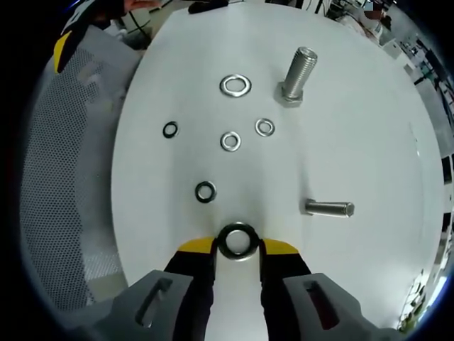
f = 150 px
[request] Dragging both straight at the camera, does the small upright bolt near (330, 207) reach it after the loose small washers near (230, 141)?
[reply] No
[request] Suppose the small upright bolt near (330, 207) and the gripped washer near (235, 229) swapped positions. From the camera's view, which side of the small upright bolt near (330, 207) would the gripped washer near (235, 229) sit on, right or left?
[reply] Right
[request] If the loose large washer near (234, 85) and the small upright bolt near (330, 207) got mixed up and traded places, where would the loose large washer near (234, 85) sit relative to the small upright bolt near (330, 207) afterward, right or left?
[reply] Right
